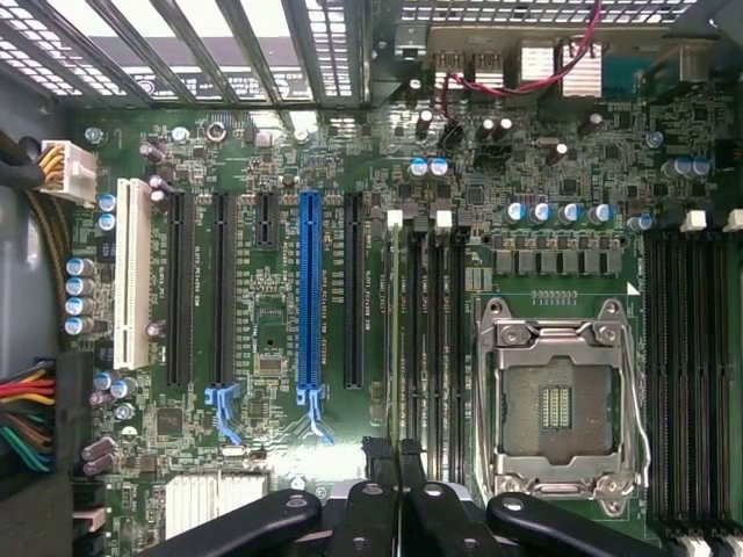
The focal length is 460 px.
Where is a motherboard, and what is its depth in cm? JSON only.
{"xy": [504, 362], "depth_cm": 21.4}
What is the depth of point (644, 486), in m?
0.215
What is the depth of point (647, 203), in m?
0.223
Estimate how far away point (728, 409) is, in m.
0.219
